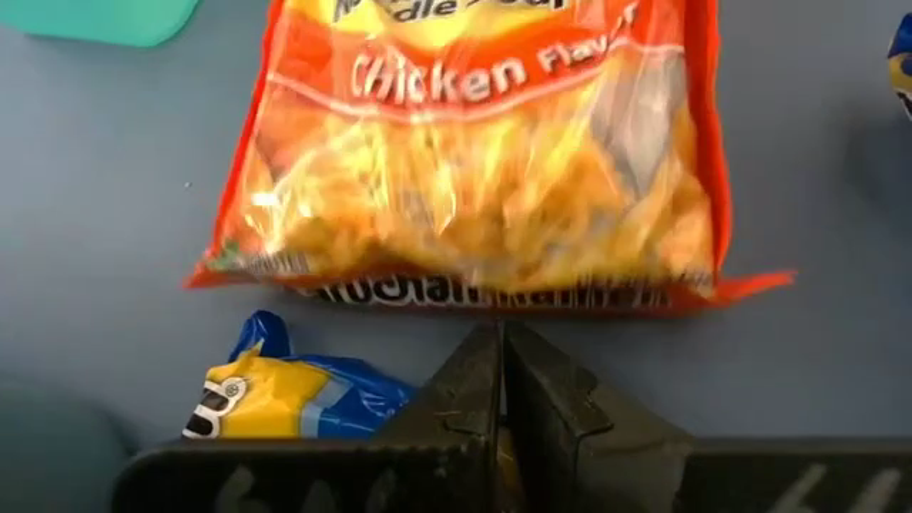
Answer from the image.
Question: In this wrist-cam shot, is the yellow-and-blue packet seen at column 308, row 399 right of the fingers? Yes or no?
Answer: No.

